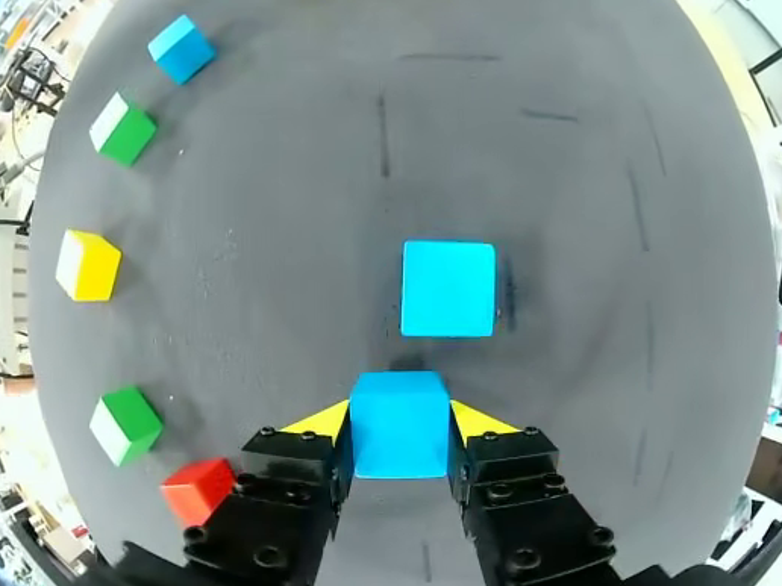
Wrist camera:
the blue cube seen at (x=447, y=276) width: 29 mm
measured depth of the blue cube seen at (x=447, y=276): 98 mm
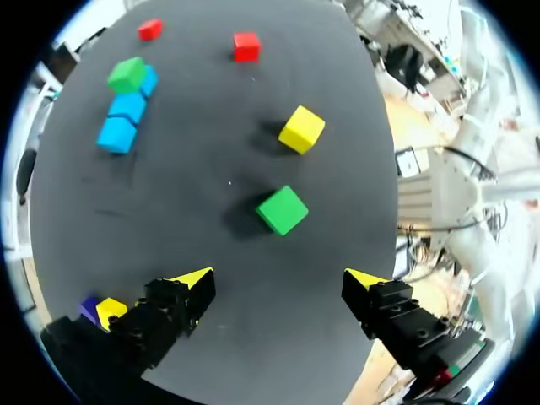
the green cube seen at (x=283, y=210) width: 32 mm
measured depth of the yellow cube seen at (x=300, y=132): 146 mm
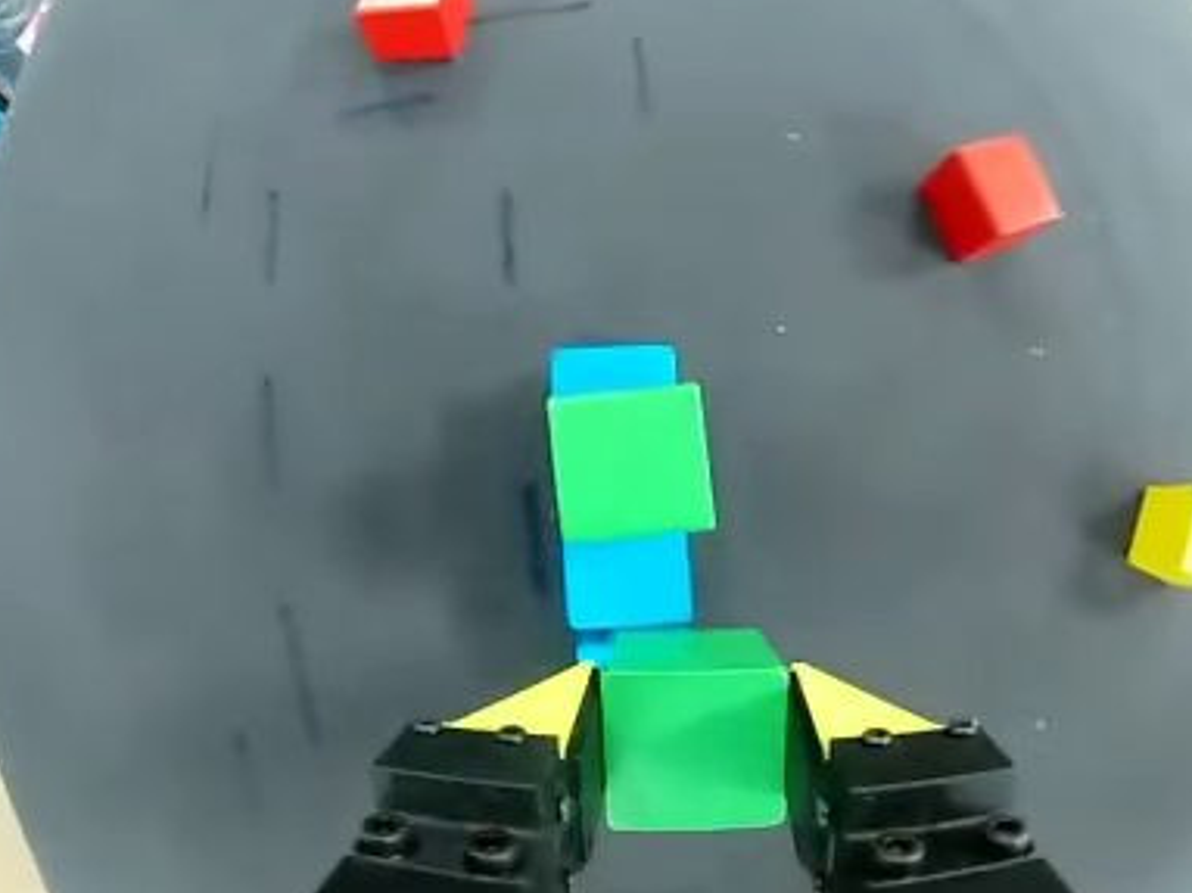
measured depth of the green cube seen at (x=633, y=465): 126 mm
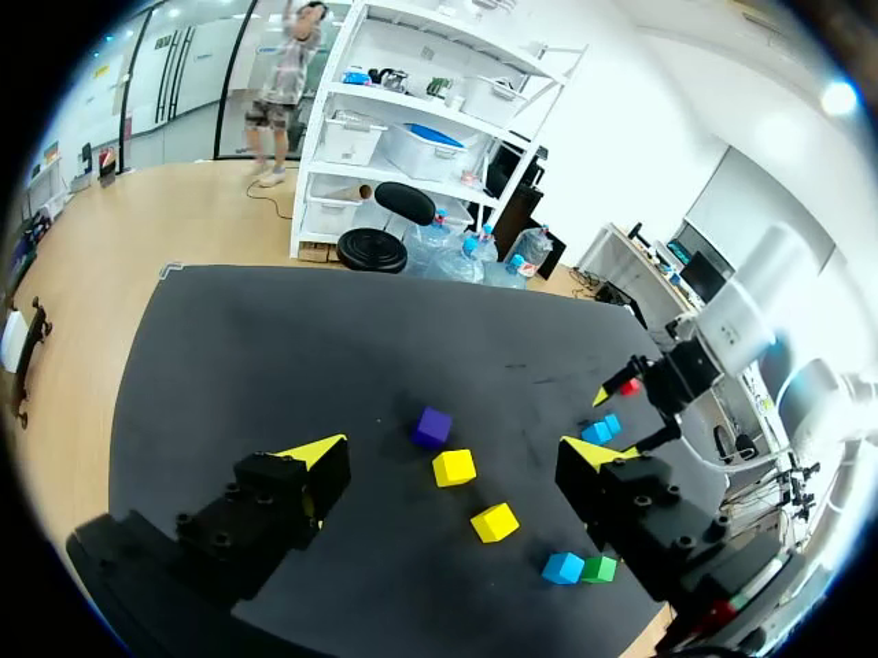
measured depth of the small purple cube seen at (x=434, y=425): 274 mm
